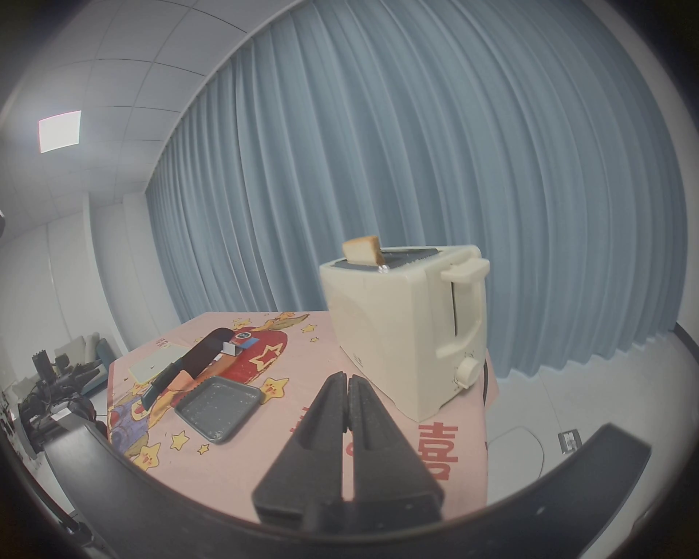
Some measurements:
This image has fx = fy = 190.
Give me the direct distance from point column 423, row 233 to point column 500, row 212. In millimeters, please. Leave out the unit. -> 360
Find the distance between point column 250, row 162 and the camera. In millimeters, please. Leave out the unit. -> 1070
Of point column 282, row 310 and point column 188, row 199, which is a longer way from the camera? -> point column 188, row 199
